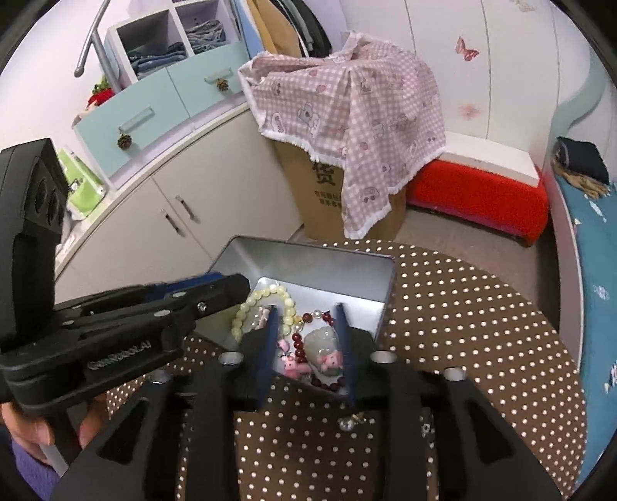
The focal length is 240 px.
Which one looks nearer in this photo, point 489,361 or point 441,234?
point 489,361

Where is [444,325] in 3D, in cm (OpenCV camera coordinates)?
(11.8, 5.7, 16.9)

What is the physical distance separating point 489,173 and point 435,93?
1.482ft

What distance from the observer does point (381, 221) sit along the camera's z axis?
992 mm

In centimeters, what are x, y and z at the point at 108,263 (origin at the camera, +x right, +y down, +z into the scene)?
(-60.3, 2.1, 55.4)

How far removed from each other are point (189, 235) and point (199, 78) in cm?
60.8

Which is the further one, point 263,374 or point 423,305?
point 423,305

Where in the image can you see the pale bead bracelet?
(266,299)

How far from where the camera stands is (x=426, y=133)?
0.854 m

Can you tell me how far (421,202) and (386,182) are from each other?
510mm

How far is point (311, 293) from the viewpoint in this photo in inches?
8.93

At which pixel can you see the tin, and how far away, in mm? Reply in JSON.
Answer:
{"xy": [359, 270], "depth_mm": 174}

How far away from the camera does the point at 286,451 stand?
0.138 m

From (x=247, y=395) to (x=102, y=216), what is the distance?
74.3 centimetres

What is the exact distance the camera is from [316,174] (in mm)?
918

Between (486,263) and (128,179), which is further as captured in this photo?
(486,263)

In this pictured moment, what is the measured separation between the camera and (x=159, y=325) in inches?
2.96

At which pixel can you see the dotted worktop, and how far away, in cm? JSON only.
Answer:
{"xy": [482, 328], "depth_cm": 15.4}

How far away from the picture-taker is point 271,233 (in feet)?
3.674

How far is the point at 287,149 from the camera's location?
90.3 centimetres

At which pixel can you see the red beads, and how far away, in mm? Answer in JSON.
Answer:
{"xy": [299, 343], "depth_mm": 193}
